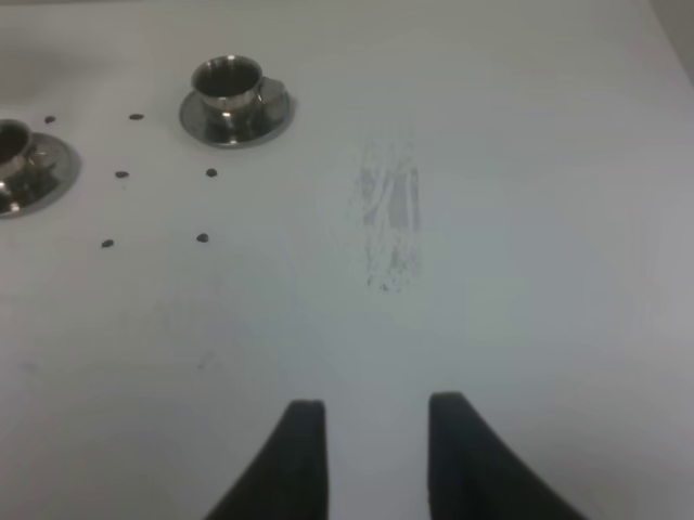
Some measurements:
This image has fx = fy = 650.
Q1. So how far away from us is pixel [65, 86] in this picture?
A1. 0.607 meters

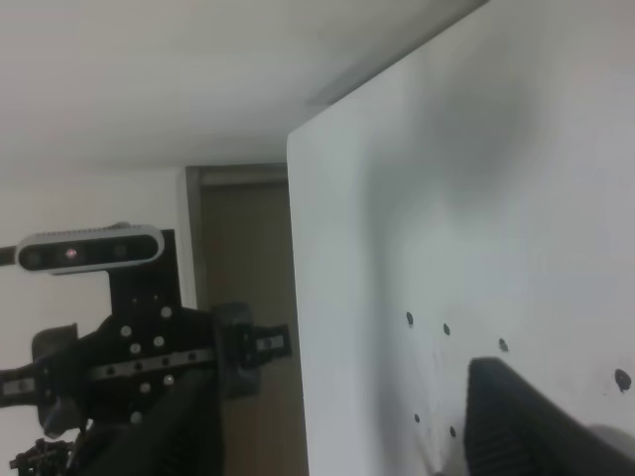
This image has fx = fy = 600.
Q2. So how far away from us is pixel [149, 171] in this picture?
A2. 0.906 meters

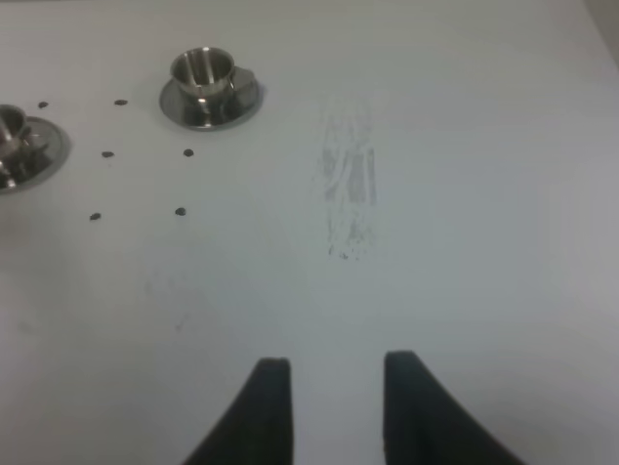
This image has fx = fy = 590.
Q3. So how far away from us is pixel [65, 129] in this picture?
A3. 0.550 meters

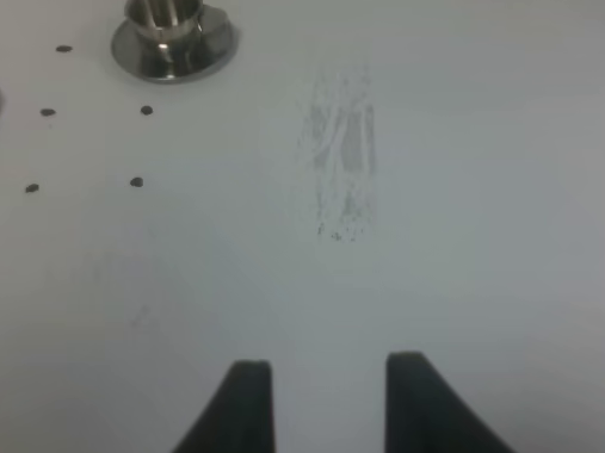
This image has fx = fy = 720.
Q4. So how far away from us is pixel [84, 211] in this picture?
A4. 0.460 meters

